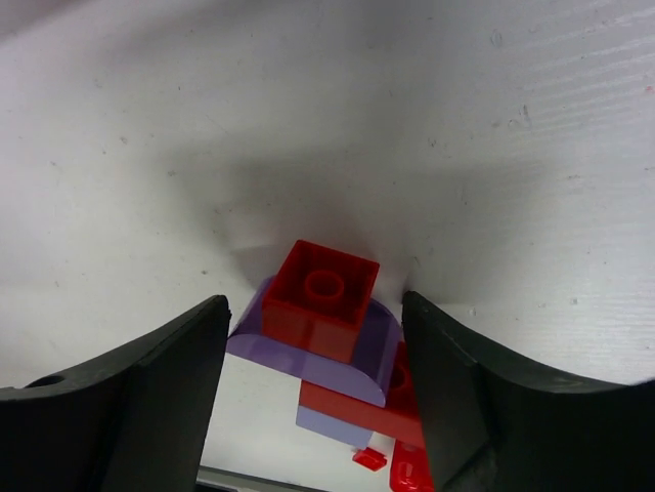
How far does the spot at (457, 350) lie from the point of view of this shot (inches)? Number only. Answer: 3.5
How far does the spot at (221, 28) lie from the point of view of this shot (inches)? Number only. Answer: 4.3
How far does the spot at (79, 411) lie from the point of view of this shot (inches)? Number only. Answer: 2.4
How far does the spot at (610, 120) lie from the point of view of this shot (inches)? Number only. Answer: 3.7
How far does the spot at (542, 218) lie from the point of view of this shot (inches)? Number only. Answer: 4.5
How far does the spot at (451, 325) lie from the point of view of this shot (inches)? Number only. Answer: 4.2
